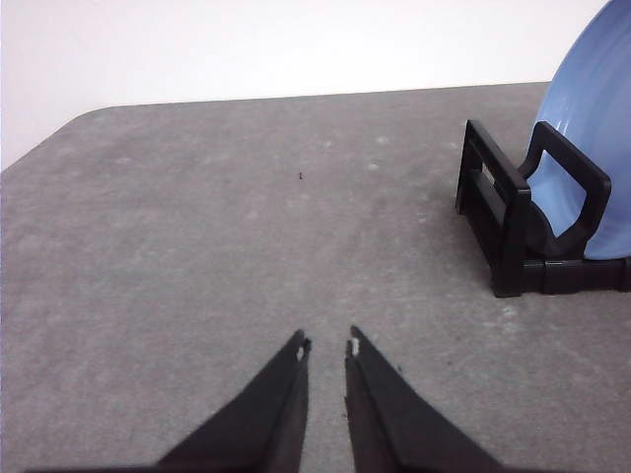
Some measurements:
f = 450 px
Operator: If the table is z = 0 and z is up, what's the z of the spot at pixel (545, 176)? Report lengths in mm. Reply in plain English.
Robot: It's 32 millimetres up.
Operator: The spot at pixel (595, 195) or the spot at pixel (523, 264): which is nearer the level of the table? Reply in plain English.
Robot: It's the spot at pixel (523, 264).
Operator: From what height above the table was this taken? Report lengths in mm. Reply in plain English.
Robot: It's 208 millimetres up.
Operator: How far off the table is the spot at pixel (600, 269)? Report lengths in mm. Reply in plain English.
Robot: It's 17 millimetres up.
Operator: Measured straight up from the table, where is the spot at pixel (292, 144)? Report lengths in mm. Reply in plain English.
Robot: It's 0 millimetres up.
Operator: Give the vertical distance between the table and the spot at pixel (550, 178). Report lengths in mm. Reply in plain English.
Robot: It's 29 millimetres up.
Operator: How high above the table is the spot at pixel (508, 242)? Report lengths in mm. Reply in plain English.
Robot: It's 40 millimetres up.
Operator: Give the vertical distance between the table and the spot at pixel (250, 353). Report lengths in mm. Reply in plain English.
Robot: Its height is 0 millimetres.
